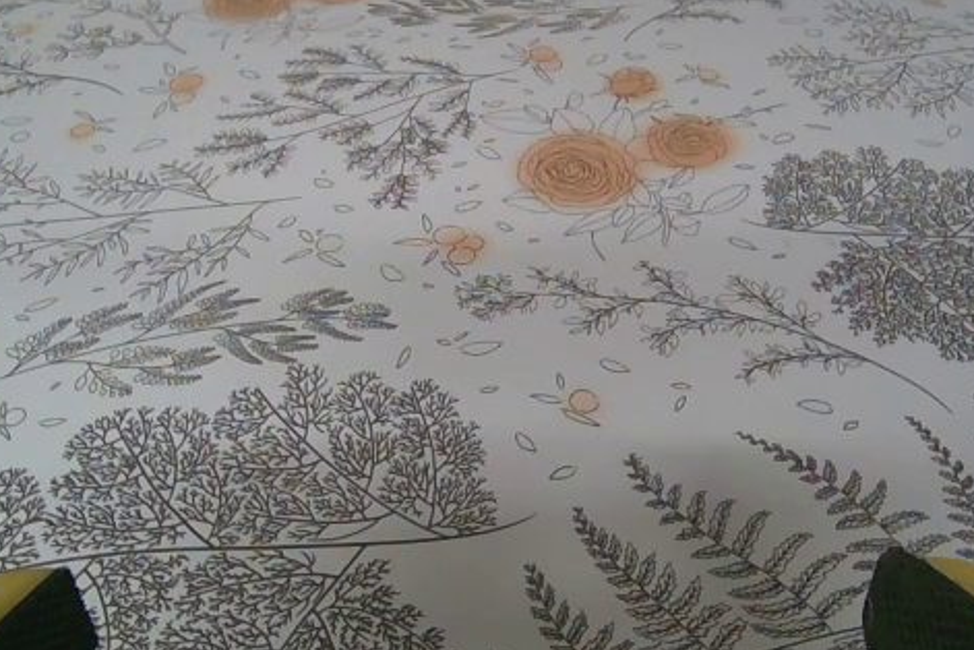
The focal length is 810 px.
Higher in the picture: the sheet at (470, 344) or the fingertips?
the sheet at (470, 344)
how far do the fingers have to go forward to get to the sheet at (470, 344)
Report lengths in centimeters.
12.7
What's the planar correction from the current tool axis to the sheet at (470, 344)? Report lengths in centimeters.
0.1 left, 3.6 down
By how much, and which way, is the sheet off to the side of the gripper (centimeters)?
0.1 left
